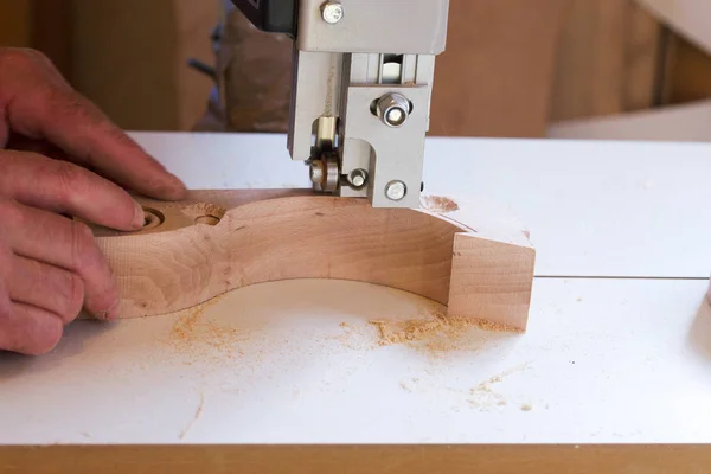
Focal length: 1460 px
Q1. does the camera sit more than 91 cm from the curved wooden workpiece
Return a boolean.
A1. false

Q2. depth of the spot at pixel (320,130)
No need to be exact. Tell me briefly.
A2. It's about 64 cm away.

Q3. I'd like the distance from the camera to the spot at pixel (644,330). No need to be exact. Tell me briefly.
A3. Estimated at 66 cm.

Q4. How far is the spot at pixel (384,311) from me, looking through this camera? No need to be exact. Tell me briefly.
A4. Looks like 67 cm.

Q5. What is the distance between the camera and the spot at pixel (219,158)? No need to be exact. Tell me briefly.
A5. Close to 85 cm.

